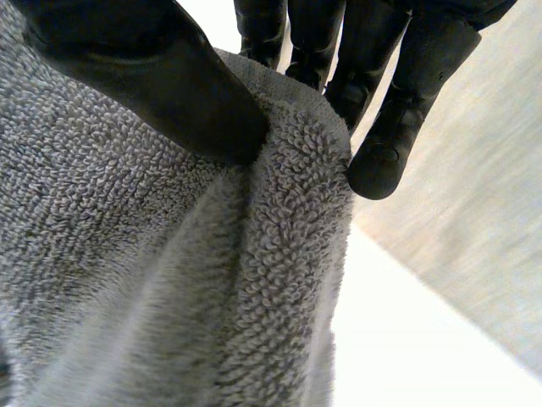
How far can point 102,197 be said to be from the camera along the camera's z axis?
0.124 metres

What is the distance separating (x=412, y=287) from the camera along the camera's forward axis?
0.456 metres

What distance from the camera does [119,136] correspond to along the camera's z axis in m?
0.128
